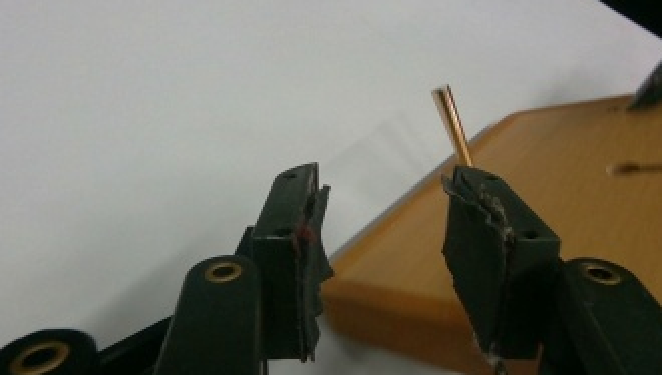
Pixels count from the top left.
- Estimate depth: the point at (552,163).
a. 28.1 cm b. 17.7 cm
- b
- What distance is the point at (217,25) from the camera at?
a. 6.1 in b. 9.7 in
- b
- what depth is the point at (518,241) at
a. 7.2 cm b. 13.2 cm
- a
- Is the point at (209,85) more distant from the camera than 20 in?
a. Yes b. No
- b
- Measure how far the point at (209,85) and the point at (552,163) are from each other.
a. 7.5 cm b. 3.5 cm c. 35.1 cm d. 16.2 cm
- d
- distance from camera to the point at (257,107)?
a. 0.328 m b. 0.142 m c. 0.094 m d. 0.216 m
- d
